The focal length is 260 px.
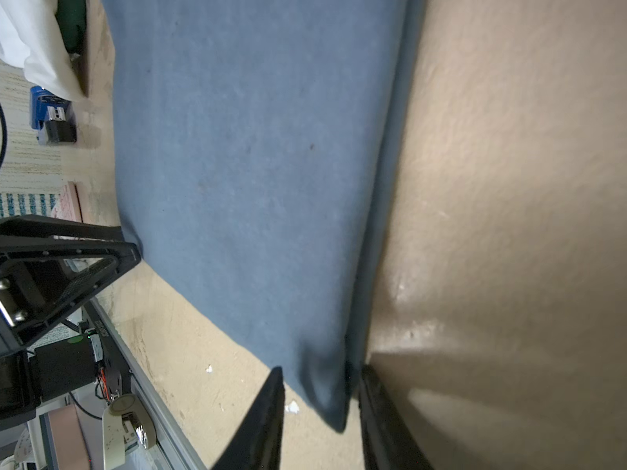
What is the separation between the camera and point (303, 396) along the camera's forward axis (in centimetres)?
11.4

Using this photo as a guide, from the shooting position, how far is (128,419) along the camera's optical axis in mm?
286

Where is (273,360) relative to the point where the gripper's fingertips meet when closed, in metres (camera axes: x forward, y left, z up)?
(0.026, 0.020, -0.003)

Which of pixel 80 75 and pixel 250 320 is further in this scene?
pixel 80 75

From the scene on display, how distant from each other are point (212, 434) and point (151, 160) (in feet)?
0.590

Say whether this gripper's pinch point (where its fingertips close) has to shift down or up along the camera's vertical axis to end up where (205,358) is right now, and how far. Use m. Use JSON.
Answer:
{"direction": "down", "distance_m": 0.029}

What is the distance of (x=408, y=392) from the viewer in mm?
87

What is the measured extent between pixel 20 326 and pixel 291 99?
0.214 metres

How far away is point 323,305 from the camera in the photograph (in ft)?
0.315

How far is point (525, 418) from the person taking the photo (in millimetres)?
67

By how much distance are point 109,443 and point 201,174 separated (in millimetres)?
287

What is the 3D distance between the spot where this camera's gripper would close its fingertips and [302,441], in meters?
0.052

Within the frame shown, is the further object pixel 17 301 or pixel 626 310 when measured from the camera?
pixel 17 301

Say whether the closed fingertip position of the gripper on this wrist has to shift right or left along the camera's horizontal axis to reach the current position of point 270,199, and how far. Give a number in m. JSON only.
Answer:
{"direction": "left", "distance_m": 0.018}

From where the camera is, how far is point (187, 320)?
19.5 centimetres

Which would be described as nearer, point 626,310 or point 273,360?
point 626,310

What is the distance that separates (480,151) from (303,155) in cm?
5.0

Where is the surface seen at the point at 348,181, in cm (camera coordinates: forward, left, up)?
(8.0, -1.1, 1.5)

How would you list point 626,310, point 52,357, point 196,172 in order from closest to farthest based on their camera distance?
1. point 626,310
2. point 196,172
3. point 52,357

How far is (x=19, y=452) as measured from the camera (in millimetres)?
728

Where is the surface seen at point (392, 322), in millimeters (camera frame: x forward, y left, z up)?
(88, -27, -27)

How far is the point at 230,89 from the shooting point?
0.341 ft

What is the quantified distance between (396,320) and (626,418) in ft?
0.171

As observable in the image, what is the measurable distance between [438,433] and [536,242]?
62 millimetres

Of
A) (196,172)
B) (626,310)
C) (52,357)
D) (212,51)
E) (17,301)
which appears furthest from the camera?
(52,357)

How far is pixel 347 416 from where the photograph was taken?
10.3 centimetres

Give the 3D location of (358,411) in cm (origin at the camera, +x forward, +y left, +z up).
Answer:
(10.2, -1.8, -6.4)
